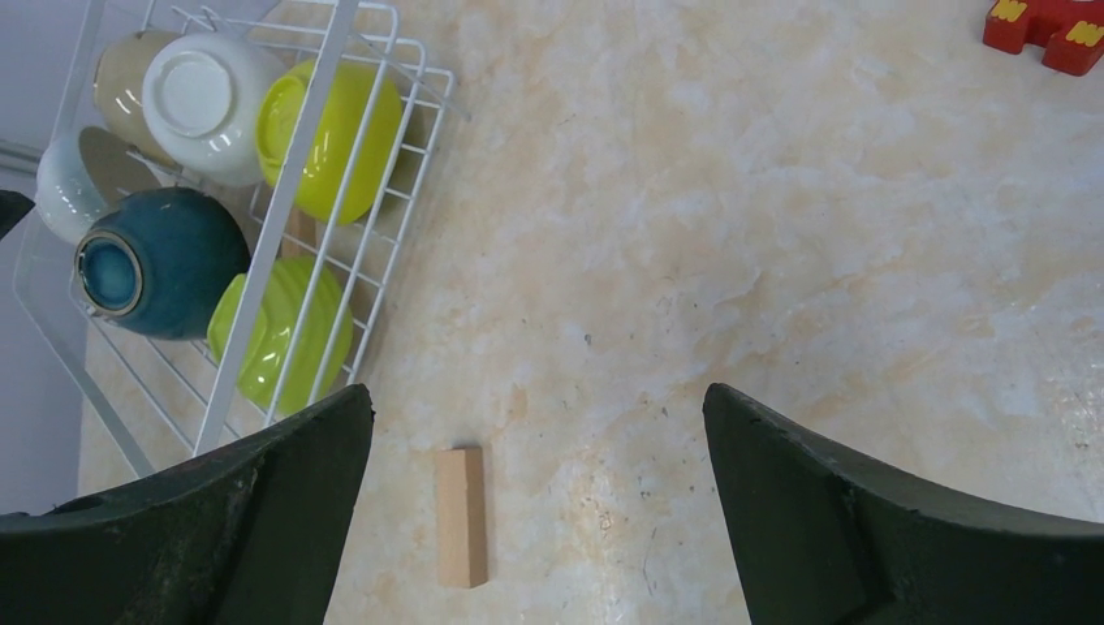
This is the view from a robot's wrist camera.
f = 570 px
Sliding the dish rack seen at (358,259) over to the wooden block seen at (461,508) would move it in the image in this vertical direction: down.
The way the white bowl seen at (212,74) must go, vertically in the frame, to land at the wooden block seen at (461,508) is down.
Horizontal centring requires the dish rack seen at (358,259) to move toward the right.
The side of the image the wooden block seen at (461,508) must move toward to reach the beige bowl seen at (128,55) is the left.
